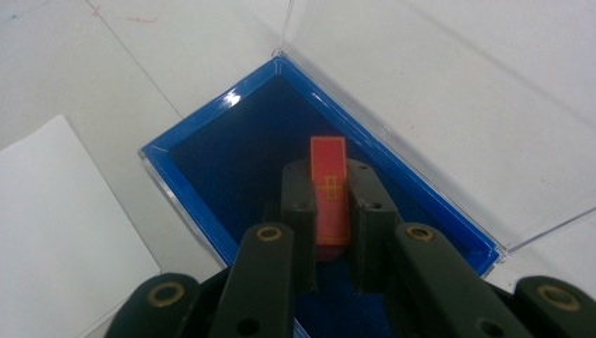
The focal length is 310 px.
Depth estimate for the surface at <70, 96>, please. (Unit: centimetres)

17.0 centimeters

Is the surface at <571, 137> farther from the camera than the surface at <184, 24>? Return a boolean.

false

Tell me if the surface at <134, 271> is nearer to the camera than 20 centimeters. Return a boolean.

true

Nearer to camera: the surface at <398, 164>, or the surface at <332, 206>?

the surface at <332, 206>

